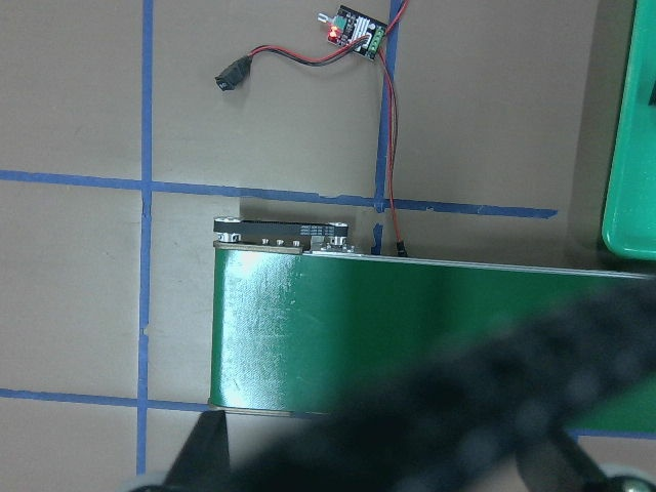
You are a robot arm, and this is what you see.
Operator: distance between the spot at (467, 91) and the spot at (34, 72) in cm?
Robot: Looks like 43.4 centimetres.
Operator: Can you tell how far the spot at (445, 240) is from the camera in cm?
Robot: Estimated at 49.8 centimetres.
Operator: So how far away from us is the spot at (467, 91) in this picture in cm?
Robot: Depth: 47.7 centimetres.
Operator: Give the depth of the spot at (313, 24) relative to the camera. [cm]
Robot: It's roughly 46.6 centimetres from the lens.
Operator: The spot at (112, 267) — depth in cm?
Robot: Its depth is about 50.1 centimetres.
Operator: Camera-to-spot at (478, 156) range in cm?
Robot: Approximately 48.6 centimetres.
Operator: How much distance separates the camera from the spot at (332, 174) in cm?
Robot: It's 48.8 centimetres away.
Operator: What's the camera's distance to the spot at (34, 72) in cm?
Robot: The depth is 47.3 centimetres.
